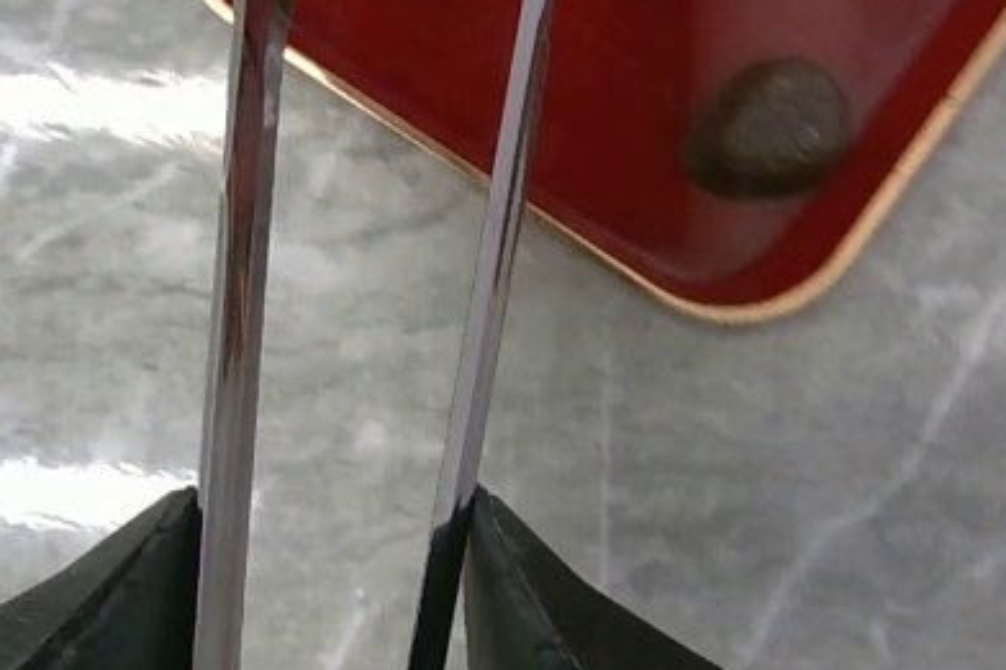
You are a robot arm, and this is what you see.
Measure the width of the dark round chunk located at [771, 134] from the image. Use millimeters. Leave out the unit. 29
